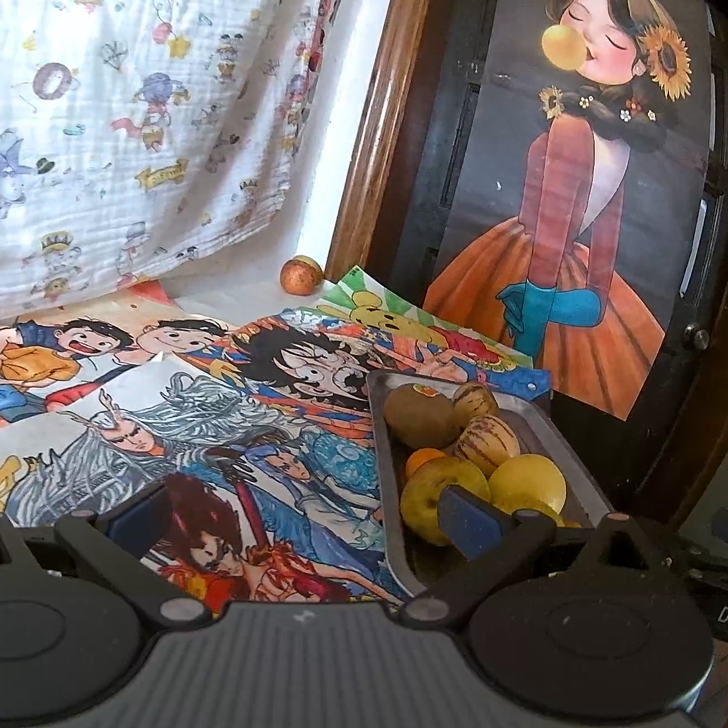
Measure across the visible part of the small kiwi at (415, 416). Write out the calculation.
Real size ≈ 5.4 cm
Edge pixels: (384, 418), (453, 415)
Size in the image = √((453 - 384)² + (418 - 415)²) = 69 px
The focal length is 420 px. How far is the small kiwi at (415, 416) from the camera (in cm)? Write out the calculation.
Distance from the camera = focal length × real size / size in the image = 420 × 5.4 / 69 = 32.9 cm
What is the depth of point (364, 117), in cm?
64.5
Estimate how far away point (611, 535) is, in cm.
7.1
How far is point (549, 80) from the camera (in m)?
0.62
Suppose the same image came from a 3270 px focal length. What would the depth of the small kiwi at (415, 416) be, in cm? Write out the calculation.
Distance from the camera = focal length × real size / size in the image = 3270 × 5.4 / 69 = 255.9 cm
